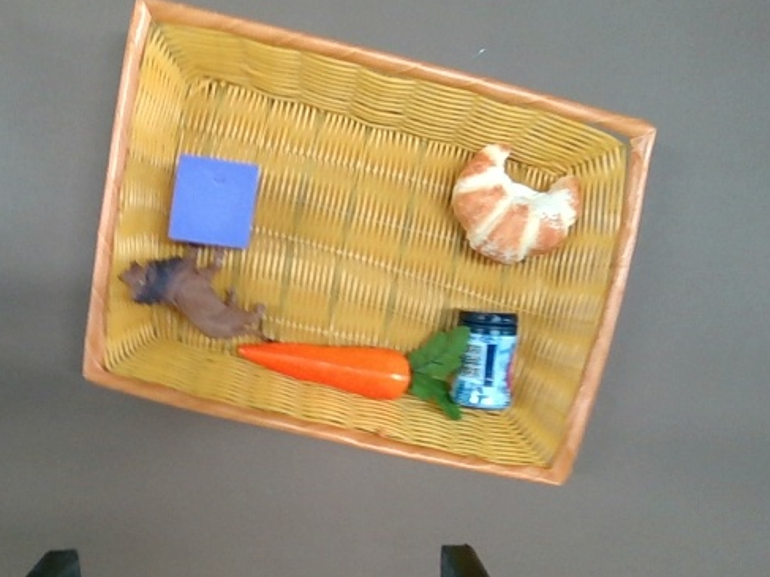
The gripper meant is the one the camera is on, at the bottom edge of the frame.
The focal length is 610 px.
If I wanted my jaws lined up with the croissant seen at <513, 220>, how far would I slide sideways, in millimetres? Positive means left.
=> -175
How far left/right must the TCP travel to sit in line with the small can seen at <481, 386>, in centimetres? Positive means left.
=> -15.6
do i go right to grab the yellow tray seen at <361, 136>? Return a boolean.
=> True
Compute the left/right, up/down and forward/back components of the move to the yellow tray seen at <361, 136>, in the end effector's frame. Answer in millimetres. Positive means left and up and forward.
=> [-62, 181, 365]
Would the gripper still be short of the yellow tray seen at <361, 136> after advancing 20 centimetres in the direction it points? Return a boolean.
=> True
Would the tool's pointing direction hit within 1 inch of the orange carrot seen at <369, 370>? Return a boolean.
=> False
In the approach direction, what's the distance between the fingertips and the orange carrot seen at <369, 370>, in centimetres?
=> 33.5
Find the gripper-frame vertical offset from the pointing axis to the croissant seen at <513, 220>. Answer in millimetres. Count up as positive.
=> 110
